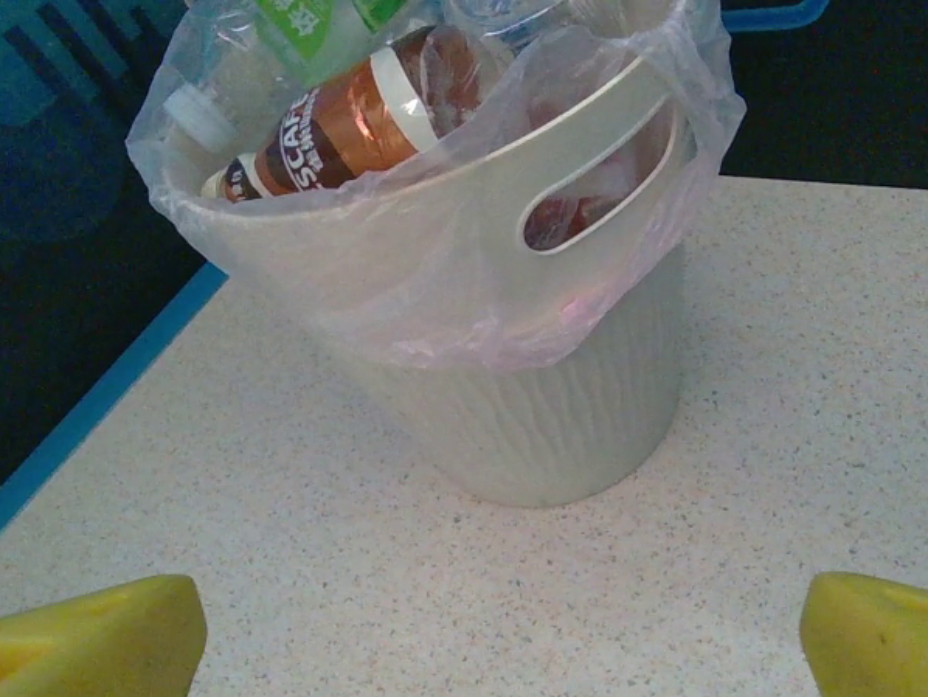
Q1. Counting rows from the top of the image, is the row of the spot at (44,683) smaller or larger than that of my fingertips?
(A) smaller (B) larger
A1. B

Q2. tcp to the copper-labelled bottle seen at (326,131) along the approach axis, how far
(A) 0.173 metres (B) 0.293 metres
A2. A

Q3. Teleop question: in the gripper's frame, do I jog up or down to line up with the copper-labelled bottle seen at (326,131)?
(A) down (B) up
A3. B

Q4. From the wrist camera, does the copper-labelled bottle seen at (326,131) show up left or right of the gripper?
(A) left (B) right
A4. A

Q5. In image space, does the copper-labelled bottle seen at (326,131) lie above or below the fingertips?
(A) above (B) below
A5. A

